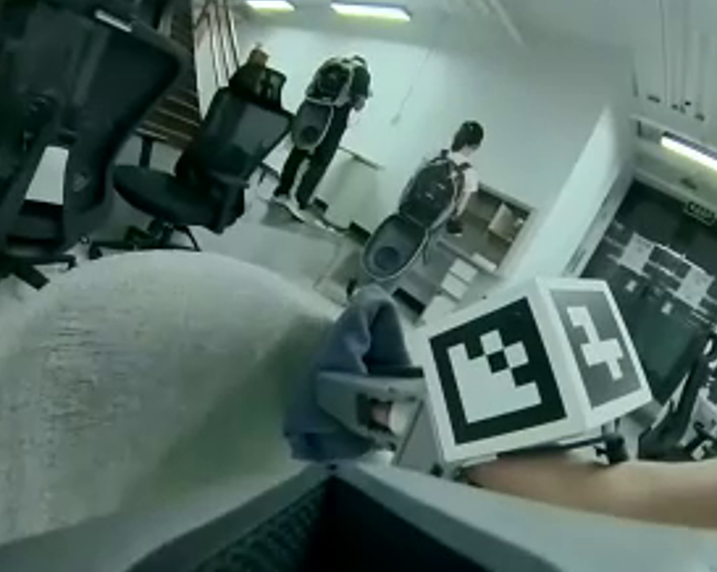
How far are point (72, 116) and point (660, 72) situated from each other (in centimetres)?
380.3

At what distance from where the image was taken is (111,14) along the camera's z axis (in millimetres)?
671

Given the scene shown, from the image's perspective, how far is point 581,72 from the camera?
9.070ft

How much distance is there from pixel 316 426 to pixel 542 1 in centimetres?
348.4

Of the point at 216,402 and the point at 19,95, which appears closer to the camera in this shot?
the point at 216,402

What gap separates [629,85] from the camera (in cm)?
281.4

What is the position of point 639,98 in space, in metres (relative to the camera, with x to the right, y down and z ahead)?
(2.586, -1.675, 3.042)

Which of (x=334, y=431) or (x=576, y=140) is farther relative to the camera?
(x=576, y=140)

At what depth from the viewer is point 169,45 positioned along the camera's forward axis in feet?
2.73

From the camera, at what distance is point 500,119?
3.15 meters

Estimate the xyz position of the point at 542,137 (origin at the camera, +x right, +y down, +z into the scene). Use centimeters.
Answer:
(148.1, -117.1, 293.9)

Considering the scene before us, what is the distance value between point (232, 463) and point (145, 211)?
1.43 meters

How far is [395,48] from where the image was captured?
12.740ft

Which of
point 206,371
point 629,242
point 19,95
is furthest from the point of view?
point 629,242

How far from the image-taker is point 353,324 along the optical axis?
295 mm

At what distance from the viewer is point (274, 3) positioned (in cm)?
459.6

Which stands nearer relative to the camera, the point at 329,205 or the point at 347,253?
the point at 347,253

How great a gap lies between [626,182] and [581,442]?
5508 millimetres

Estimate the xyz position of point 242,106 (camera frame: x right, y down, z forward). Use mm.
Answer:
(-561, -890, 1798)

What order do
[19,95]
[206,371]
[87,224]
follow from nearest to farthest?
[206,371] < [19,95] < [87,224]

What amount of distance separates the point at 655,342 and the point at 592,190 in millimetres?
2282

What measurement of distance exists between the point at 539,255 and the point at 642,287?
2.29 m

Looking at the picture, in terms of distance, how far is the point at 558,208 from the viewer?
2.96m
